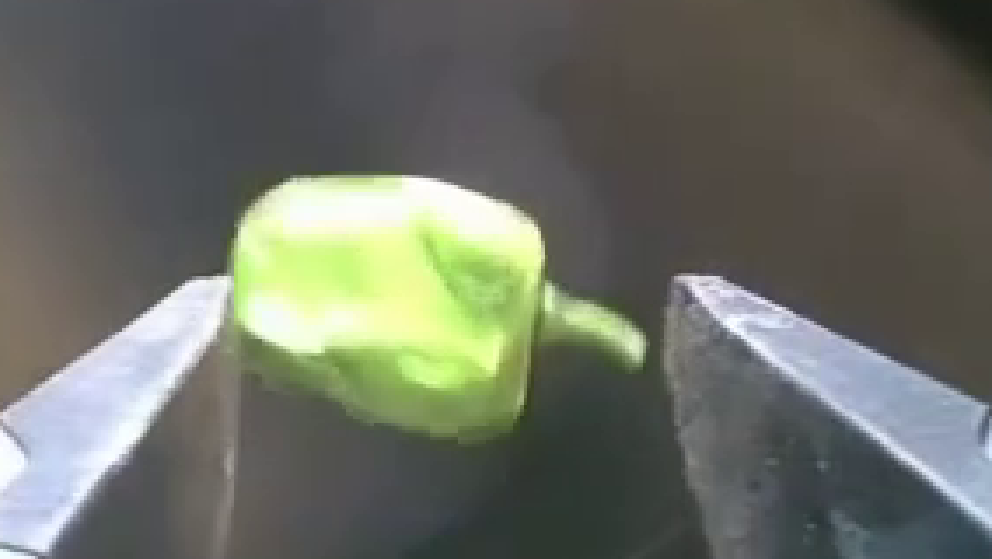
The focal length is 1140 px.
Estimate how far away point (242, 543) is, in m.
0.132
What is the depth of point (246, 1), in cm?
15.4
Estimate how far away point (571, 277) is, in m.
0.140
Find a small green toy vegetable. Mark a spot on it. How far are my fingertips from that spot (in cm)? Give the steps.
Where the fingertips would meet: at (476, 327), depth ≈ 10.9 cm
Small green toy vegetable: at (396, 305), depth ≈ 11.6 cm
Ahead = object depth − fingertip depth = 11.6 − 10.9 = 0.7 cm
Right of the fingertips ≈ -0.7 cm
Down from the fingertips ≈ -0.1 cm
Straight-line distance = √(ahead² + right² + down²) = √(0.7² + (-0.7)² + (-0.1)²) = 1.0 cm
